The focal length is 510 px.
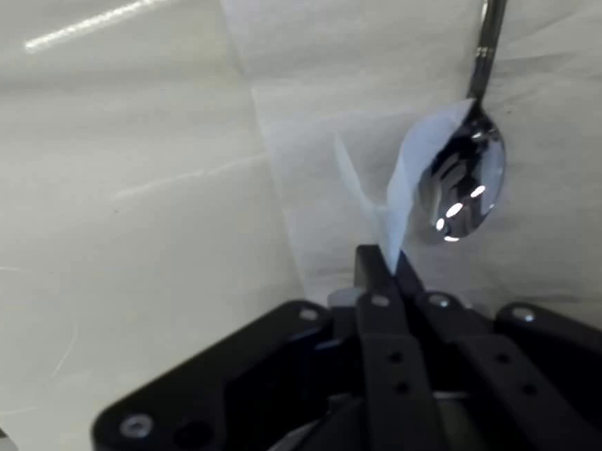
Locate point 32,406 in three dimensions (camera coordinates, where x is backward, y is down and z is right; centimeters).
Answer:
(-35.0, 12.7, -18.8)

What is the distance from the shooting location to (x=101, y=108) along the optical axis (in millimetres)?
223

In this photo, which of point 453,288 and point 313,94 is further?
point 453,288

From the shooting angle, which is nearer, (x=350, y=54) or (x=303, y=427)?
(x=303, y=427)

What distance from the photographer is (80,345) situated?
31.1 cm

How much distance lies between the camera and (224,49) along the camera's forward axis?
0.670ft

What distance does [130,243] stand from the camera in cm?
26.3

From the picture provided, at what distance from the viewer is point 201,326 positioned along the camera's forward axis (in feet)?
0.957

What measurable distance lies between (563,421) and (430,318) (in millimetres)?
44

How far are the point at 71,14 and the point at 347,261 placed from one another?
16.4cm

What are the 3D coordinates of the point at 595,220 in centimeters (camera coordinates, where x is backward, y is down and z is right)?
(-23.3, -0.2, 13.1)

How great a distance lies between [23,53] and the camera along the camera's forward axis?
0.212 metres

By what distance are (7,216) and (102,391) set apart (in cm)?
13.8

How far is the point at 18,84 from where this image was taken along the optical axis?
0.220m

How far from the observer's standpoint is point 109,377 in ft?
1.068

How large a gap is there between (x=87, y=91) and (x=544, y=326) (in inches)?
7.76

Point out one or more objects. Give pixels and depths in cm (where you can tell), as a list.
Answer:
- thin white sheet [587, 186]: 22.4 cm
- metal spoon [462, 175]: 21.1 cm
- small white tissue [402, 186]

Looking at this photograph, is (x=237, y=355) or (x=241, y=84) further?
(x=241, y=84)
